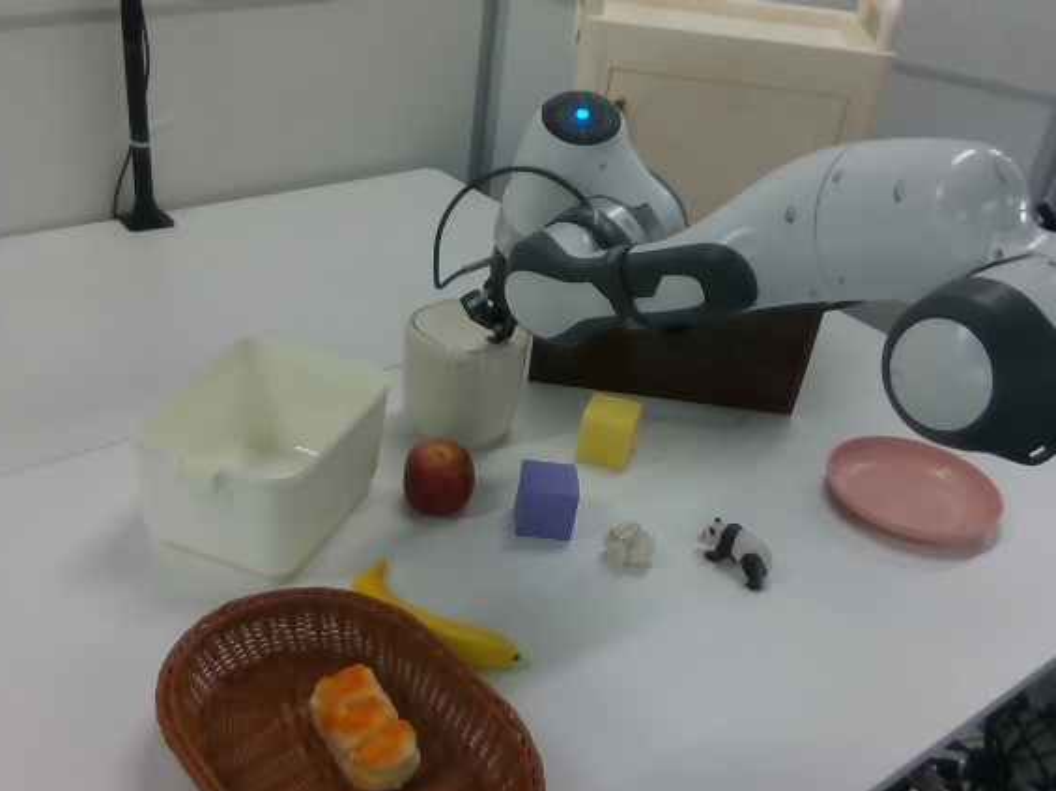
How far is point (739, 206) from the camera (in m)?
0.827
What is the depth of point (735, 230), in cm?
81.8
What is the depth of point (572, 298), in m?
0.933
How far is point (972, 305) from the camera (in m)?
0.652
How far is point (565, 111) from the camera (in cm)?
97.7
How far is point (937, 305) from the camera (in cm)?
66.6
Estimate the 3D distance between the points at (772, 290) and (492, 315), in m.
0.459
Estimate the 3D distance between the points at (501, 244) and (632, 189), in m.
0.171
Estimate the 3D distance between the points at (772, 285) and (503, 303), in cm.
42.9
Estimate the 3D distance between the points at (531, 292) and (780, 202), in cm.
23.1
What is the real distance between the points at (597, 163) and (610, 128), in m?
0.032
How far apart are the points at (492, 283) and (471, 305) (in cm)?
3.4
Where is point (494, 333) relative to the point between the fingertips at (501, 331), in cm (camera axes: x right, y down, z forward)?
-0.9, 0.4, -2.1
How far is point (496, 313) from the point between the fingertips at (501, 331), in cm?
5.5
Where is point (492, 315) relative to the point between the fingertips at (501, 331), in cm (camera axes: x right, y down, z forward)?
-1.2, -1.2, -5.7
